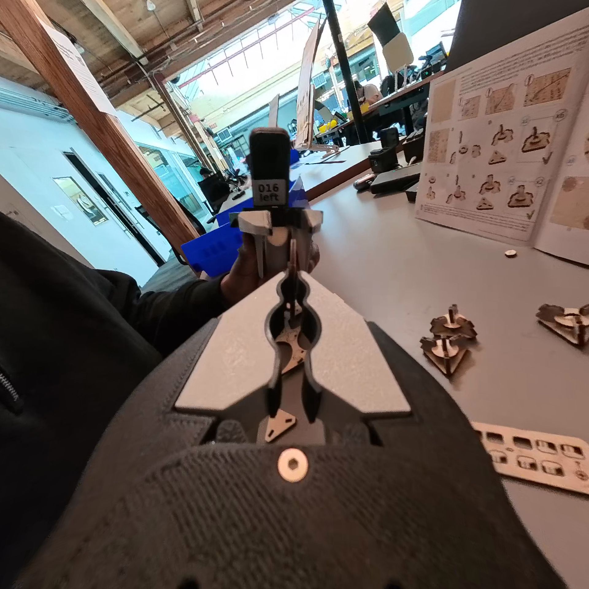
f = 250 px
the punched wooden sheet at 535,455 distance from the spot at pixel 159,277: 479.2cm
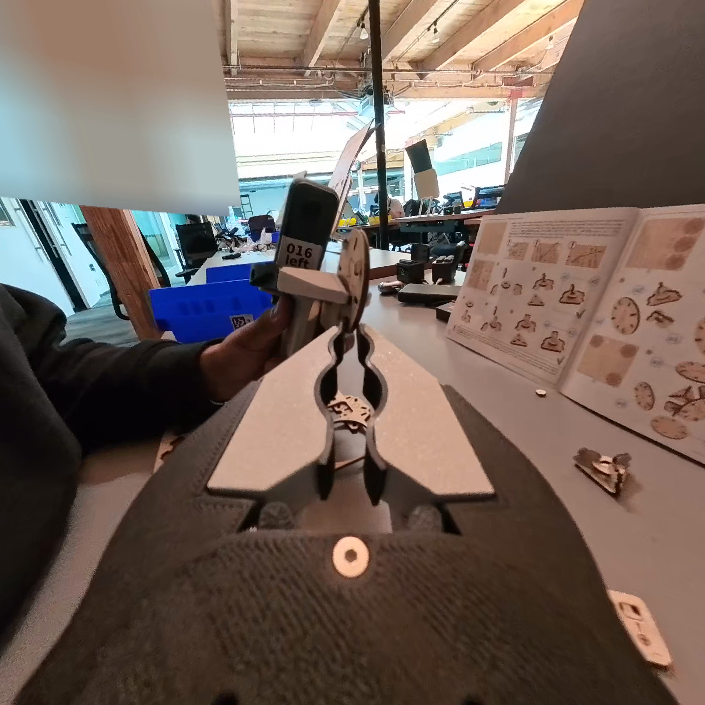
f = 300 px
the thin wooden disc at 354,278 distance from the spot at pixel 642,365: 24.8cm
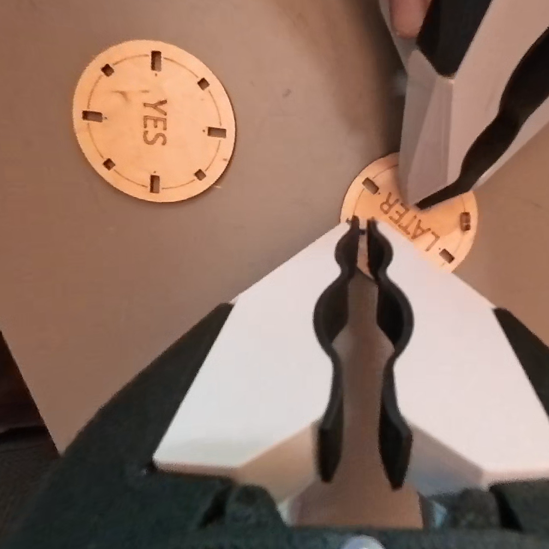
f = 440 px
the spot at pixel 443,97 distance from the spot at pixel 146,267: 12.4cm
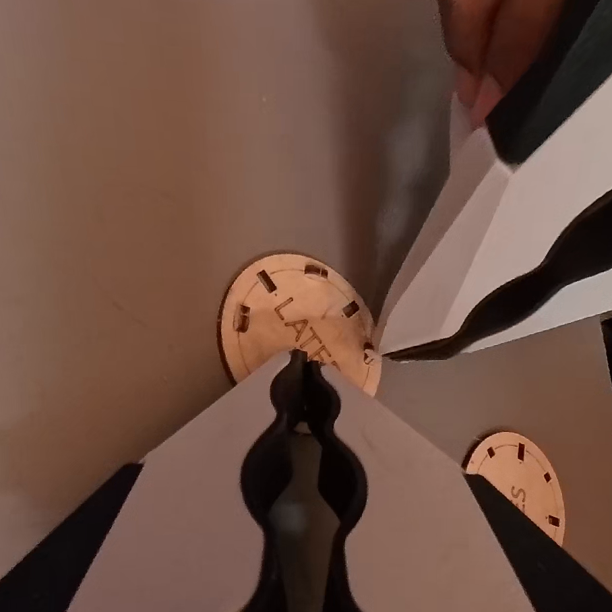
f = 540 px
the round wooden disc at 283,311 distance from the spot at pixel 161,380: 4.1cm
